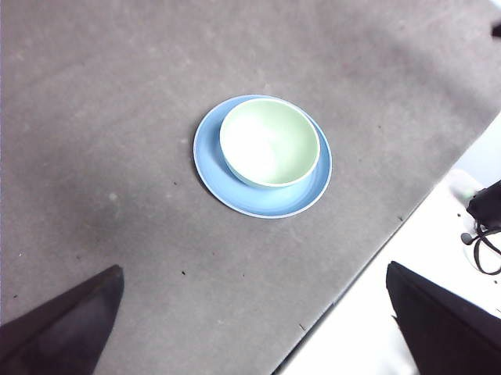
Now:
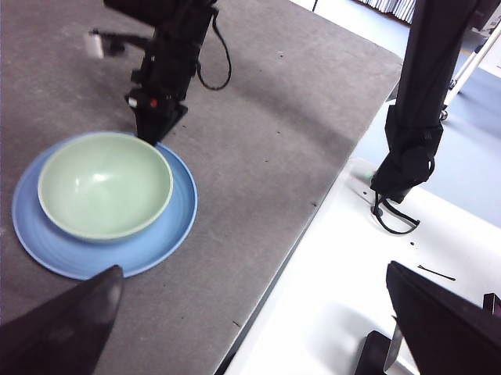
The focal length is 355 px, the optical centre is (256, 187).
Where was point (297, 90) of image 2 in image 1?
[411, 75]
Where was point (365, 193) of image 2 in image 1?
[459, 215]
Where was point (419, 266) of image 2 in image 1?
[496, 308]
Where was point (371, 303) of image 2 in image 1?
hidden
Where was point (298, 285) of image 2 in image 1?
[366, 301]
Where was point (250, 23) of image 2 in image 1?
out of view
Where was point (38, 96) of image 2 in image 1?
[151, 55]
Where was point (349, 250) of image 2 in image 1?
[426, 275]
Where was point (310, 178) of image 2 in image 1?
[402, 187]
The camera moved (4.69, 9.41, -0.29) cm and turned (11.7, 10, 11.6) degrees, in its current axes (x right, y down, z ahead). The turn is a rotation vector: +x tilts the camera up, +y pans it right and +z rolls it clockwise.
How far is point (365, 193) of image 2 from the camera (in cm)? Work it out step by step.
In image 1: (459, 215)
Lens distortion: small
With the camera's turn undone = (459, 215) rotated by (-11.7, -10, -11.6) degrees = (396, 251)
Disparity in y = 251 - 193 = 58 px
Pixels from centre = 251 - 187 = 64 px
Depth = (focal length * move down - pixels from centre * move ahead) / disparity = (355 * 9.41 - 64 * (-0.29)) / 58 = (3340.55 - (-18.56)) / 58 = 3359.11 / 58 = 57.9 cm
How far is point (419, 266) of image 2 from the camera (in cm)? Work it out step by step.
In image 1: (496, 308)
Lens distortion: small
With the camera's turn undone = (496, 308) rotated by (-11.7, -10, -11.6) degrees = (454, 332)
Disparity in y = 332 - 266 = 66 px
Pixels from centre = 332 - 187 = 145 px
Depth = (focal length * move down - pixels from centre * move ahead) / disparity = (355 * 9.41 - 145 * (-0.29)) / 66 = (3340.55 - (-42.05)) / 66 = 3382.6 / 66 = 51.3 cm
